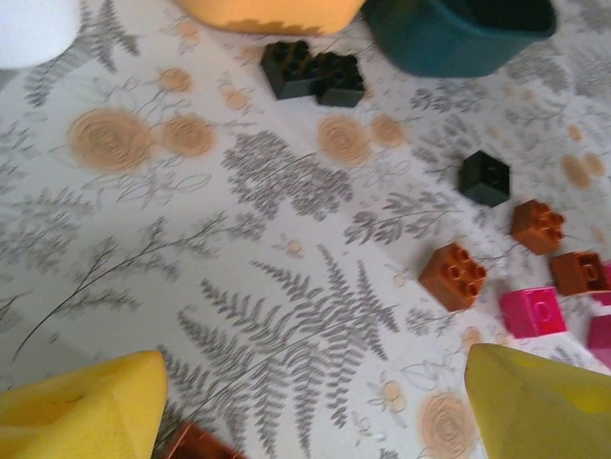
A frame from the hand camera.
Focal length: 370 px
### Is the spot at pixel (348, 409) farther from the camera than the orange-brown lego located at (196, 445)?
A: Yes
B: No
A

### Let me know the depth of the spot at pixel (134, 259).
A: 37.9 cm
B: 77.8 cm
C: 18.4 cm
C

### Estimate the camera's range to the spot at pixel (428, 403).
A: 10.4 cm
B: 4.9 cm
C: 45.9 cm
D: 21.8 cm
D

### Checking: how far is the orange-brown lego located at (196, 445) from the spot at pixel (134, 259)?
A: 35.0 cm
B: 69.0 cm
C: 17.8 cm
D: 9.0 cm
D

